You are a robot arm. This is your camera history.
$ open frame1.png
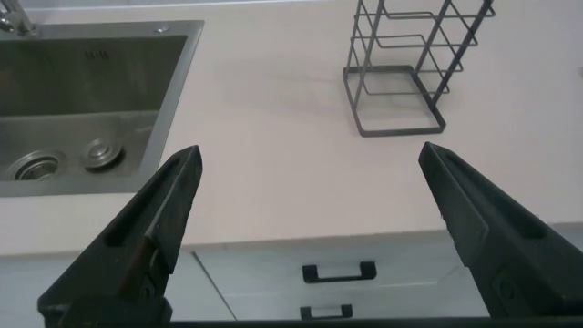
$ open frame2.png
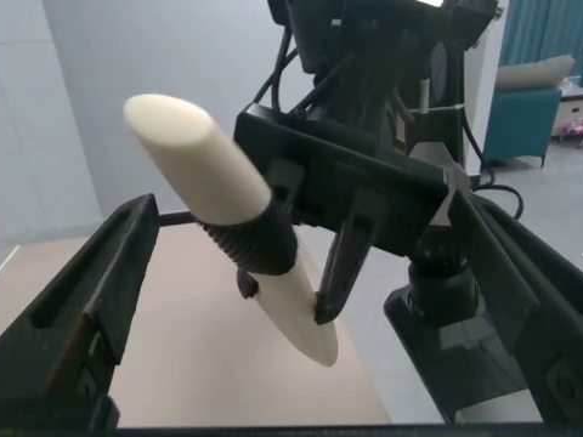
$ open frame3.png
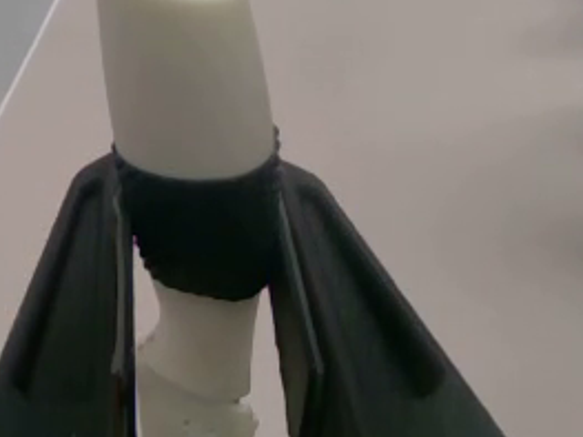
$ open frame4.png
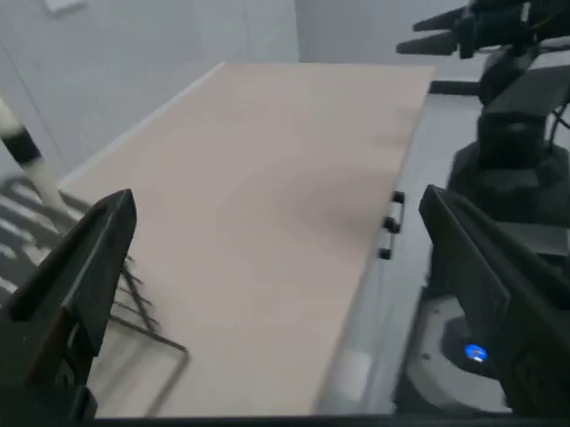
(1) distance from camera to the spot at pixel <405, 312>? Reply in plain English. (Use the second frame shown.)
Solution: 0.577 m, roughly.
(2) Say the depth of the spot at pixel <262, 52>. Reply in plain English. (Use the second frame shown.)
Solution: The depth is 1.755 m.
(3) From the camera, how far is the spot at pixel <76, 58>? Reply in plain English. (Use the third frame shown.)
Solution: The camera is 0.807 m from the spot at pixel <76, 58>.
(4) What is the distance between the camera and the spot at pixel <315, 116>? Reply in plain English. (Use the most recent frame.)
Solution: Looks like 0.807 m.
